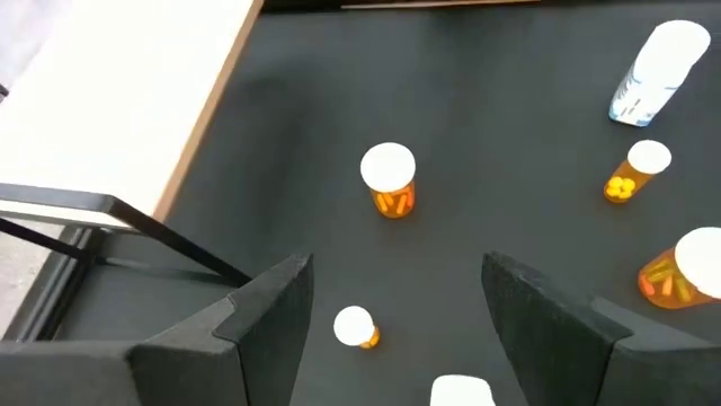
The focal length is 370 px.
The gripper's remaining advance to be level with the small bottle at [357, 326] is 0.121 meters.
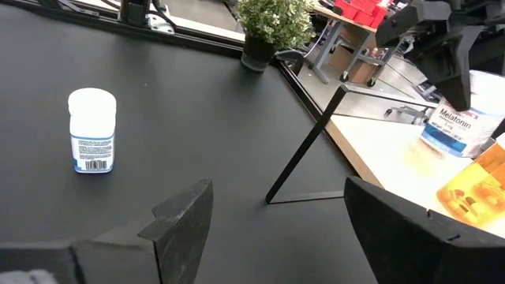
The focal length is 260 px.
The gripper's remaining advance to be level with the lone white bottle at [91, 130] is 0.136 meters.
